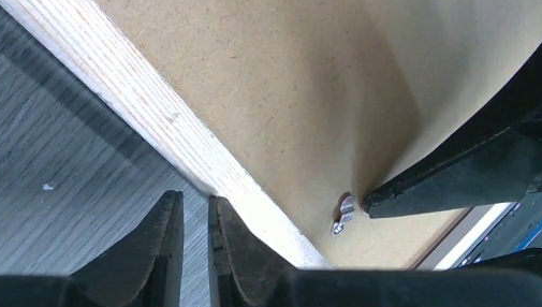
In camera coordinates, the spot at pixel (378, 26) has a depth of 17.4 centimetres.
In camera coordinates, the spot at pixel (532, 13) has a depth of 23.3 centimetres.
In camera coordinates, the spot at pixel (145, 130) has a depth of 12.4 centimetres.
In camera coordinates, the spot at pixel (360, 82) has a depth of 18.3 centimetres.
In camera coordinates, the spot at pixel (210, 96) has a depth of 14.4 centimetres.
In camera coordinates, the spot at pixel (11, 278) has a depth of 3.1 centimetres.
